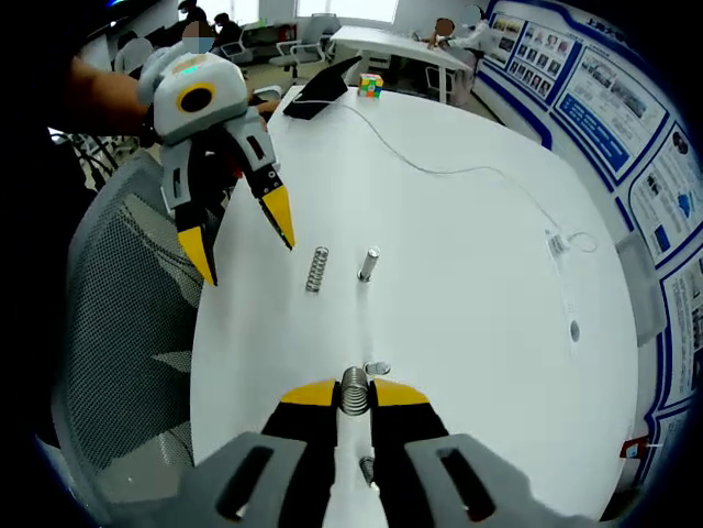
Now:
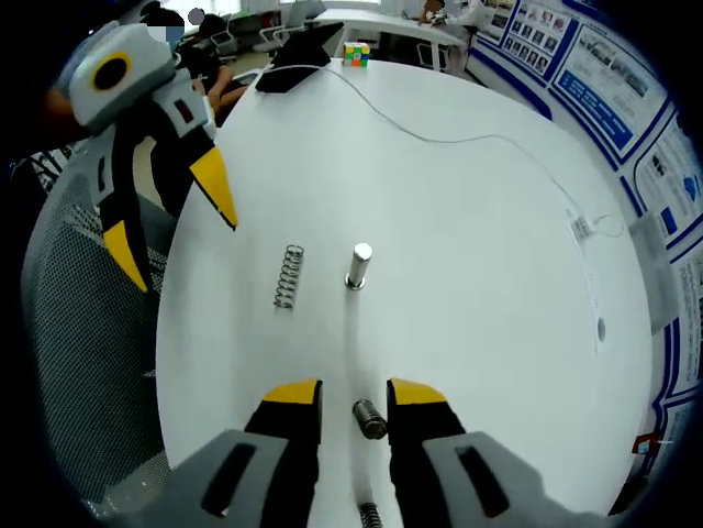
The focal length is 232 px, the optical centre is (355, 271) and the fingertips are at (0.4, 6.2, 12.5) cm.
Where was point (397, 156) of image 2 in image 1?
[401, 184]
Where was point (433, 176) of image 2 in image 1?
[429, 201]
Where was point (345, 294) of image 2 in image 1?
[358, 285]
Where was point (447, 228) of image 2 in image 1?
[437, 242]
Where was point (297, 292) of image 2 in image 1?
[322, 281]
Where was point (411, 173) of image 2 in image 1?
[411, 198]
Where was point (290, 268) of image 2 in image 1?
[318, 264]
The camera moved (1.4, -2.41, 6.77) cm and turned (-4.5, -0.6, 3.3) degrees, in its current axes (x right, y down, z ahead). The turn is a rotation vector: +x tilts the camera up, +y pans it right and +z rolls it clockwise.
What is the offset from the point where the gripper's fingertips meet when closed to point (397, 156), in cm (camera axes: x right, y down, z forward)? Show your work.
In image 1: (401, 184)
Lens distortion: small
Without the rotation = (401, 184) rotated by (4.5, 0.6, -3.3) degrees = (399, 160)
Parallax in y = 160 - 156 = 4 px, too small to triangulate
Depth: about 25.7 cm
Right of the camera: about 5.1 cm
Down from the camera: about -14.1 cm
Offset = (right, down, depth) - fingertips = (5.1, -14.1, 25.7) - (0.4, 6.2, 12.5) = (4.7, -20.3, 13.2) cm
Between the fingers? no
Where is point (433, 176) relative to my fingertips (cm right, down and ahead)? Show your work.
In image 1: (429, 201)
Lens distortion: small
Without the rotation = (429, 201) rotated by (4.5, 0.6, -3.3) degrees = (429, 176)
Parallax in x = 429 - 433 = -4 px, too small to triangulate
Depth: about 25.0 cm
Right of the camera: about 9.3 cm
Down from the camera: about -11.4 cm
Offset = (right, down, depth) - fingertips = (9.3, -11.4, 25.0) - (0.4, 6.2, 12.5) = (8.9, -17.6, 12.5) cm
Between the fingers? no
